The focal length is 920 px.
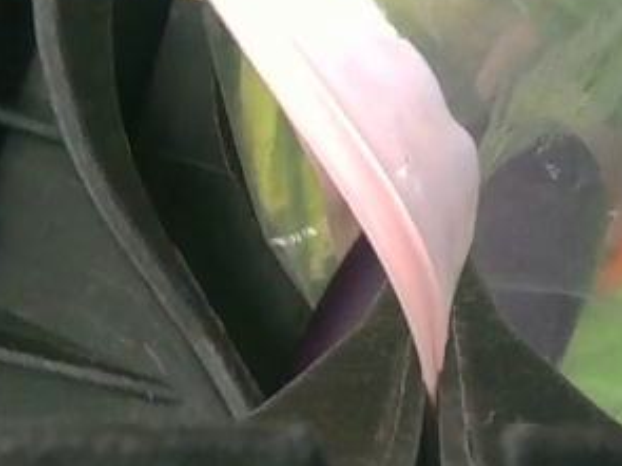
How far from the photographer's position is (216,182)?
21.2cm

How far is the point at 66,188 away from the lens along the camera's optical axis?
6.66 inches

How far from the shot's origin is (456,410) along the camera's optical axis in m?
0.084

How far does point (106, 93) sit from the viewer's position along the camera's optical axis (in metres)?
0.168

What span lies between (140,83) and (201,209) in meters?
0.033

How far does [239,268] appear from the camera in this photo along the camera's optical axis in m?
0.206

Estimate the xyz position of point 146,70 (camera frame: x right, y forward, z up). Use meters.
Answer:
(-0.037, 0.216, 0.038)

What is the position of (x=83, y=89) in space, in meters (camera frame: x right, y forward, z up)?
(-0.038, 0.162, 0.025)

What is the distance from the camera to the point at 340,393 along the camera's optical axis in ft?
0.293

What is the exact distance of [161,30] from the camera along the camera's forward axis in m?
0.217

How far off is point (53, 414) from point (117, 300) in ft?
0.075

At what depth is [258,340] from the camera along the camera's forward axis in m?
0.198

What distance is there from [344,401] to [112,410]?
0.091 m

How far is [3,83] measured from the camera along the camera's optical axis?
0.168 m

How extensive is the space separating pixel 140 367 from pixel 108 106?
4.6 cm

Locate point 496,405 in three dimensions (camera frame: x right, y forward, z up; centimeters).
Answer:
(1.7, 8.5, -1.6)
